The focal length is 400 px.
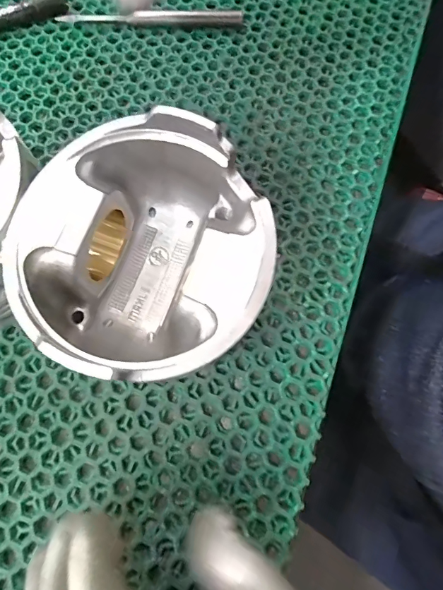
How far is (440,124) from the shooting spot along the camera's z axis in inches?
26.50

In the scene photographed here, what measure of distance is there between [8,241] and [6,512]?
5.89 inches

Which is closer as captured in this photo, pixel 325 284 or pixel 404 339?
pixel 325 284

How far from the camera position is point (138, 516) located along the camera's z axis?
0.225 meters

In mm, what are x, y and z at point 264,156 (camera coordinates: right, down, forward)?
(30, -99, 279)

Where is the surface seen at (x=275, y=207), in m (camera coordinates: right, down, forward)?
(0.036, -0.060, 0.271)

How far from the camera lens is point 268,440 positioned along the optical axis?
0.785 ft

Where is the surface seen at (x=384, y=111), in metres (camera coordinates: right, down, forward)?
(0.118, -0.136, 0.292)

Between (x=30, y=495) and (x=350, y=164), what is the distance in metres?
0.281

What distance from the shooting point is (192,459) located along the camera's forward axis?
0.767 ft

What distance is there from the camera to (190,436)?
0.774 ft

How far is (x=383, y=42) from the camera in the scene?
308 mm

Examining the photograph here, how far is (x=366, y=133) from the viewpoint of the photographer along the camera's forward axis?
0.942 ft

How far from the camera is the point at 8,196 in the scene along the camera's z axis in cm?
16.9

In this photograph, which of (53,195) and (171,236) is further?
(171,236)

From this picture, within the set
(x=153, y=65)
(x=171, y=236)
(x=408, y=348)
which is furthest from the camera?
(x=408, y=348)

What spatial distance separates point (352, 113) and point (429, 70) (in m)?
0.443

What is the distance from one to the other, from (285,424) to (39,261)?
16.0cm

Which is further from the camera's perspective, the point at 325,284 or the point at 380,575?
the point at 380,575

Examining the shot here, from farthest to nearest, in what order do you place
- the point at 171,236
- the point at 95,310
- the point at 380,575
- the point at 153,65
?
the point at 380,575
the point at 153,65
the point at 171,236
the point at 95,310

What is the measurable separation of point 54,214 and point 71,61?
0.191m

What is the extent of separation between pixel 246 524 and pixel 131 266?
0.486 ft

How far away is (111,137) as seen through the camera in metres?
0.174
